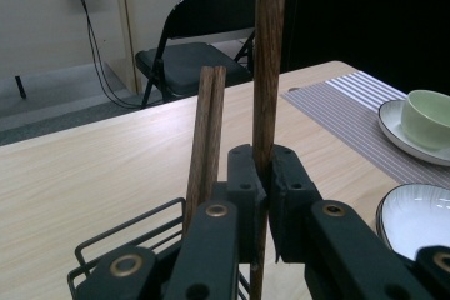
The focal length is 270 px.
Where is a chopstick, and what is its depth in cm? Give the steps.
Position in the image: (209, 118)
Endpoints: (193, 149), (217, 152)
Size in pixels = sqrt((217 - 193)^2 + (152 - 149)^2) = 24 px
Physical size: about 1.5 cm
Distance from the camera = focal length * physical size / size in pixels = 270 * 1.5 / 24 = 16.9 cm
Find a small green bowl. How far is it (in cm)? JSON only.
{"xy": [424, 124], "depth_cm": 44.3}
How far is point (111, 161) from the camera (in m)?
0.38
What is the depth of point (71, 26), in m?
1.22
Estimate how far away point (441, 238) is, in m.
0.34
